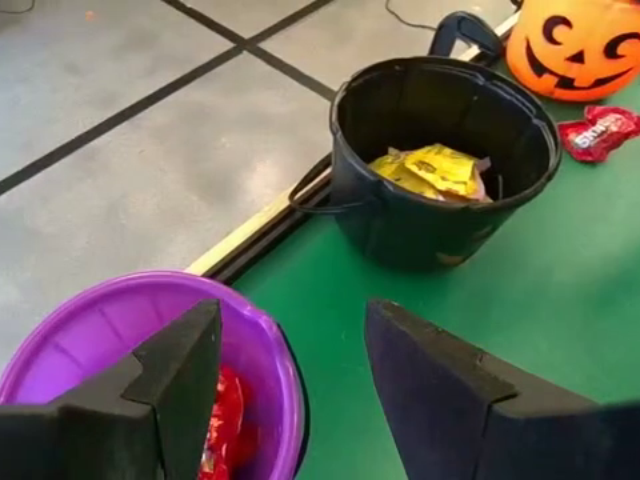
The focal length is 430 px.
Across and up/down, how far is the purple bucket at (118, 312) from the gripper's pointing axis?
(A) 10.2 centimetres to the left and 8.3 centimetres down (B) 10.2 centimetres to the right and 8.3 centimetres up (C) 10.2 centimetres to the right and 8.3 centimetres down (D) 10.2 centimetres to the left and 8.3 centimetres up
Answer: A
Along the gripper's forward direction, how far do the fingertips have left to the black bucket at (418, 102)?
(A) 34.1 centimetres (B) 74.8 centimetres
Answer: A
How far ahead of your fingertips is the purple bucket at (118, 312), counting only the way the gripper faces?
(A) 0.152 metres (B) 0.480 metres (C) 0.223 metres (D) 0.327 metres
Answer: A
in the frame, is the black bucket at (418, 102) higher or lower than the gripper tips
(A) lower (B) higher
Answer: B
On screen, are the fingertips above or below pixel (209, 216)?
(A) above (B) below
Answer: B
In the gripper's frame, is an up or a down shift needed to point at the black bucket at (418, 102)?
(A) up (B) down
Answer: A
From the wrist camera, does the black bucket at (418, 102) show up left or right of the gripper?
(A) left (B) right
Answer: B
